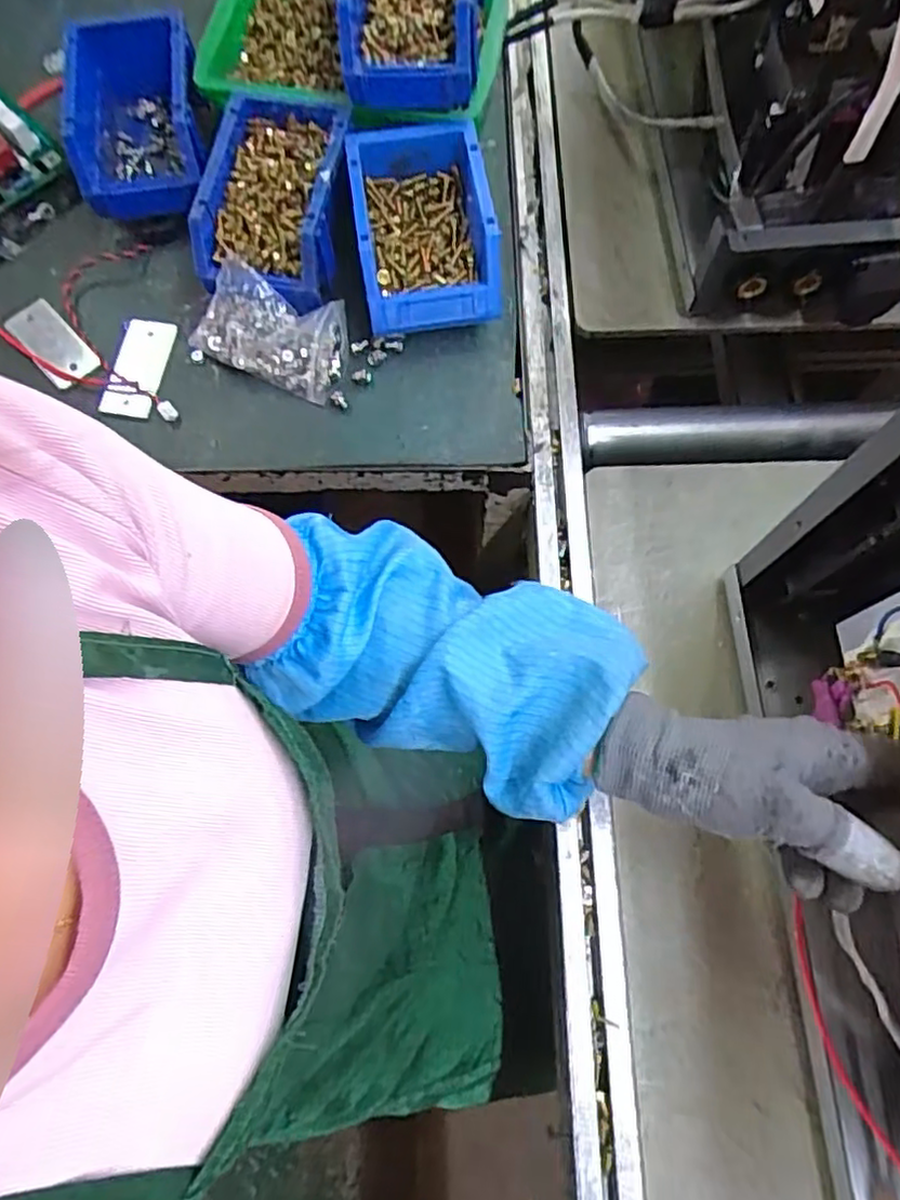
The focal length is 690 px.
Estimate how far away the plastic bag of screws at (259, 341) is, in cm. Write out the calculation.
Edges: (208, 304), (347, 364)
True span ≈ 12.4 cm
Apparent span = sqrt((347 - 208)^2 + (364 - 304)^2) = 151 px
Distance = focal length * true span / apparent span = 690 * 12.4 / 151 = 56.7 cm
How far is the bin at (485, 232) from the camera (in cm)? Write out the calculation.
Edges: (414, 127), (440, 330)
True span ≈ 17.2 cm
Apparent span = sqrt((440 - 414)^2 + (330 - 127)^2) = 205 px
Distance = focal length * true span / apparent span = 690 * 17.2 / 205 = 57.9 cm
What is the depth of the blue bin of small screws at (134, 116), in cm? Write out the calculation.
Edges: (135, 15), (135, 222)
True span ≈ 18.0 cm
Apparent span = 222 - 15 = 207 px
Distance = focal length * true span / apparent span = 690 * 18.0 / 207 = 60.0 cm
